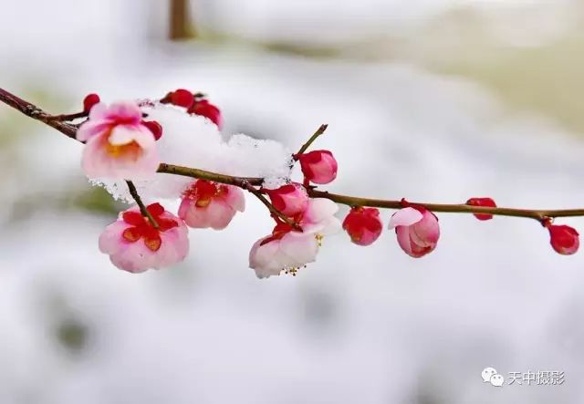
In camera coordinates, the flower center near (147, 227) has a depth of twenty-five centimetres.
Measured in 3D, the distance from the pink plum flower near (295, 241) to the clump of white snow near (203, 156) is four centimetres.
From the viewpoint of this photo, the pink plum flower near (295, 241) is twenty-five centimetres away.
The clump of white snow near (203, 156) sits twenty-seven centimetres from the camera.
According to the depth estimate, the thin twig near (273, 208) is twenty-five centimetres from the camera.
